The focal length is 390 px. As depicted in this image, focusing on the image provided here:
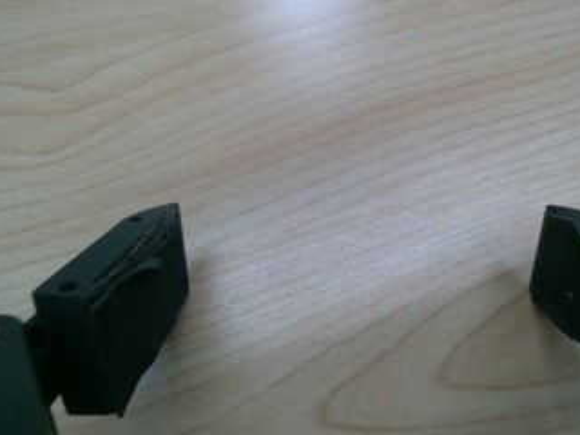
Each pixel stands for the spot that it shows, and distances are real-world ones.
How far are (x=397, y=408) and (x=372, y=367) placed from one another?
0.010 metres

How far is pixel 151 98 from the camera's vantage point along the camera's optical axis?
12.9 cm

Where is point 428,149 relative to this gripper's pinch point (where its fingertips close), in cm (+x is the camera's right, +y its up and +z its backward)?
(2.3, 2.8, -0.1)

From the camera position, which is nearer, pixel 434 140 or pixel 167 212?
pixel 167 212

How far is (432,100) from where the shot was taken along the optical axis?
0.398 ft

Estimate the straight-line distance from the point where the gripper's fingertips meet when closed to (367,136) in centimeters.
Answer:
3.3

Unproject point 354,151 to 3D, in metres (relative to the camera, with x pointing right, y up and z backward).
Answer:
(0.019, 0.020, -0.115)

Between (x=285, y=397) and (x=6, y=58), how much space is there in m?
0.145

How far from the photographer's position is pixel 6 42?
145 mm

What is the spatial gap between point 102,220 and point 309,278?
5.9 centimetres

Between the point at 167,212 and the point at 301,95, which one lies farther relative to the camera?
the point at 301,95

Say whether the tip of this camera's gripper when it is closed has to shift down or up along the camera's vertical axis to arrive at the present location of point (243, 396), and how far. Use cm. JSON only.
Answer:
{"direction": "down", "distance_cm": 3.3}

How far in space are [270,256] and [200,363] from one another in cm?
3.0

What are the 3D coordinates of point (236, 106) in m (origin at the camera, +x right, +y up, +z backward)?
(-0.017, 0.035, -0.126)

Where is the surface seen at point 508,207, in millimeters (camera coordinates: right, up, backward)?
(60, 3, -104)

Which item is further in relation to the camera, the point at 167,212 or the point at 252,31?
the point at 252,31

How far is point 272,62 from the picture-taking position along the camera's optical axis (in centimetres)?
13.3

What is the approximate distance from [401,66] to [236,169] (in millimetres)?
65

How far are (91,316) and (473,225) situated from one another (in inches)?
3.55

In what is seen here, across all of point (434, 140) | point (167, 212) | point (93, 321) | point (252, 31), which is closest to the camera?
point (93, 321)

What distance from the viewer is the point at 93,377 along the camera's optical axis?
63mm

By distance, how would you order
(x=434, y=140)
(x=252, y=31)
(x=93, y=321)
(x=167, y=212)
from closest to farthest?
1. (x=93, y=321)
2. (x=167, y=212)
3. (x=434, y=140)
4. (x=252, y=31)

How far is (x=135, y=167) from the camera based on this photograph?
0.389 feet

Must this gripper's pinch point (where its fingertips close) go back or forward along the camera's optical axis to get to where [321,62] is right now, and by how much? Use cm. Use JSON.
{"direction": "forward", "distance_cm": 1.9}

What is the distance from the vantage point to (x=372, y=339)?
0.302 ft

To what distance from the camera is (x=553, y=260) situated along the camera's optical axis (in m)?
0.075

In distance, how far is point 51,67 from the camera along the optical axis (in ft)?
0.454
